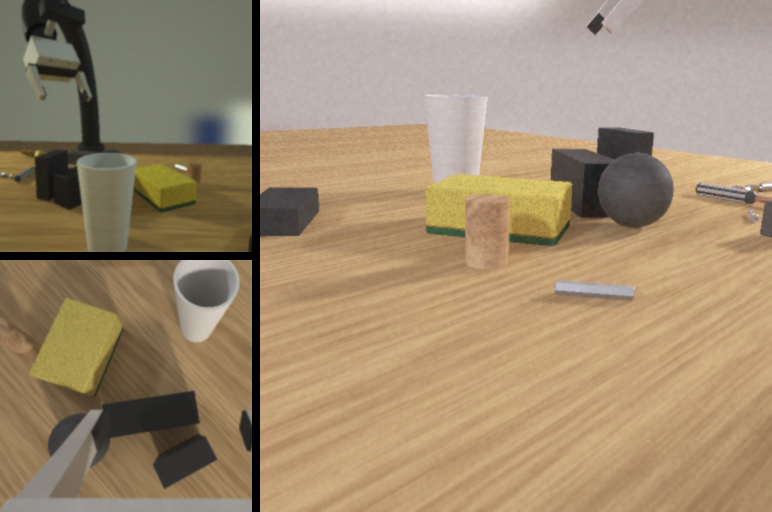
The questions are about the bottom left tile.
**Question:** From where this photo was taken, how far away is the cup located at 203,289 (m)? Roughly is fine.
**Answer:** 0.25 meters

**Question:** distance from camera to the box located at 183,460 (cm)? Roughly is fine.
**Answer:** 20 centimeters

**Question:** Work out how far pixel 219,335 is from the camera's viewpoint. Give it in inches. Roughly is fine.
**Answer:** 12 inches

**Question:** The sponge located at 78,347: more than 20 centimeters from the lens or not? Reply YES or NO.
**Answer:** YES

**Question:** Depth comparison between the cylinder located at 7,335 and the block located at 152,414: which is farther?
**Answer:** The cylinder

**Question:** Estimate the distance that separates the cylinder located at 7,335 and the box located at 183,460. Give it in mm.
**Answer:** 262 millimeters

